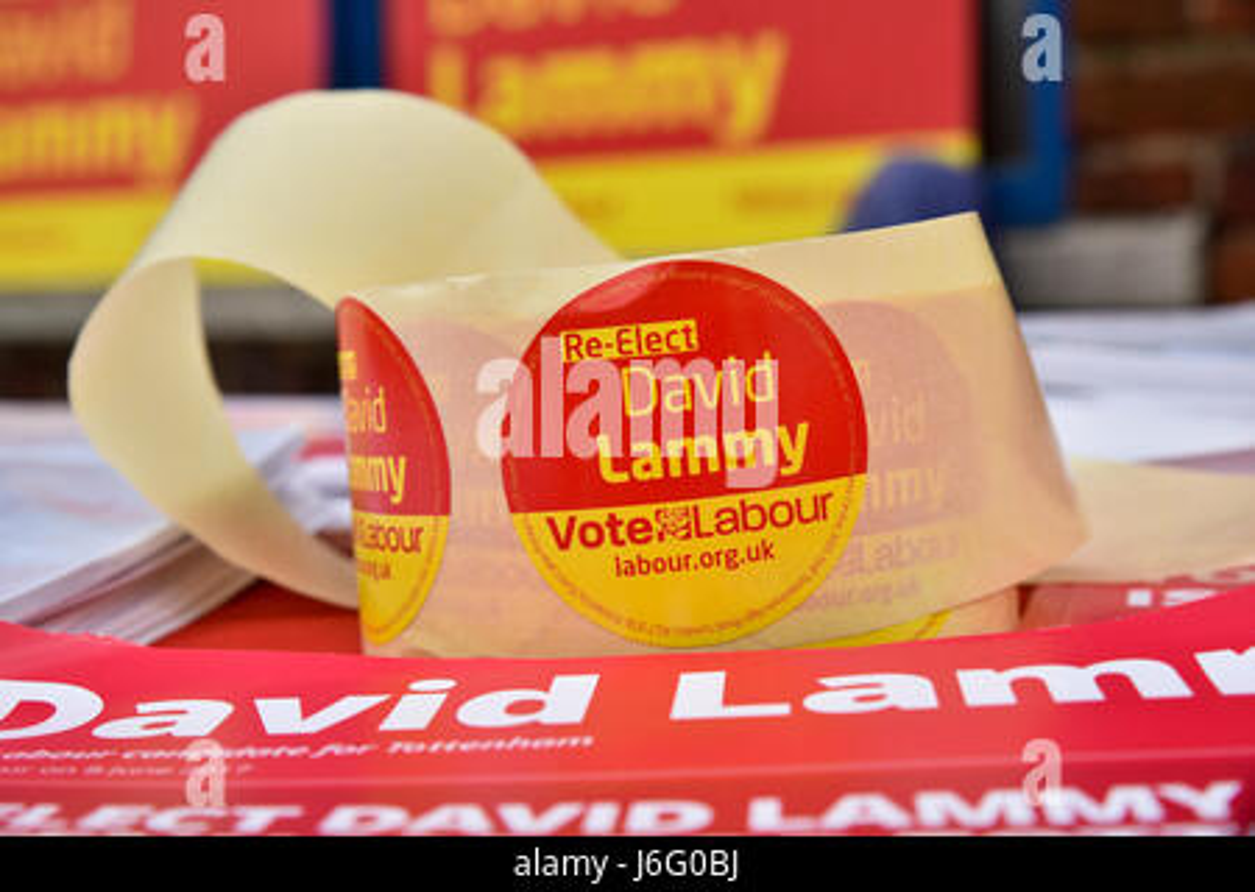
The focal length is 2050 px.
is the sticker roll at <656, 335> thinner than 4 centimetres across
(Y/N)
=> N
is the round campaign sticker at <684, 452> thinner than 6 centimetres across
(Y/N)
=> N
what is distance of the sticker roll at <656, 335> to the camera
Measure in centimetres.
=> Roughly 39 centimetres from the viewpoint.
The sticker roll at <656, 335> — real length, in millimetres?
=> 195 millimetres.
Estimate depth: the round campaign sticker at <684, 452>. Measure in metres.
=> Maybe 0.39 metres.
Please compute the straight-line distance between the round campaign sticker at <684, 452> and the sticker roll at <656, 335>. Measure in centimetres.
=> Straight line: 2 centimetres.
